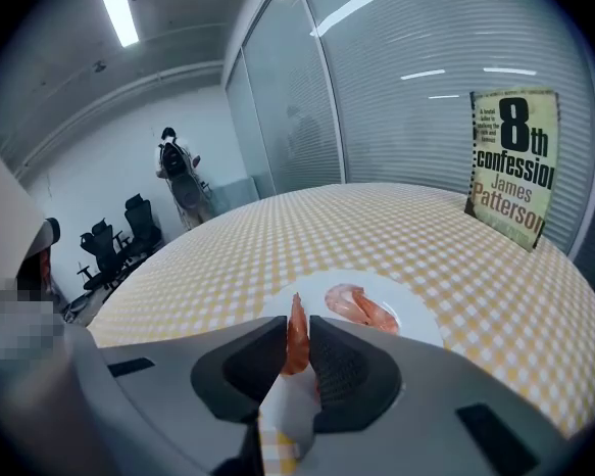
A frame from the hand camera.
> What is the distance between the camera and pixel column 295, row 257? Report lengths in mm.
229 mm
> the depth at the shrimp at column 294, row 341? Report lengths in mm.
96 mm
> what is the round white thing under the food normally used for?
it's a plate, normally used for serving or eating food.
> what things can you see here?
there's a gripper holding a shrimp, a white plate with more shrimp, a checkered tablecloth, a james patterson book, some black office chairs and glass panels with blinds.
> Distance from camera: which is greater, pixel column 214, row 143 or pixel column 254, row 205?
pixel column 214, row 143
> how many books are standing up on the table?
just one
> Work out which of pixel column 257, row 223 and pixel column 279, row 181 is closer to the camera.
pixel column 257, row 223
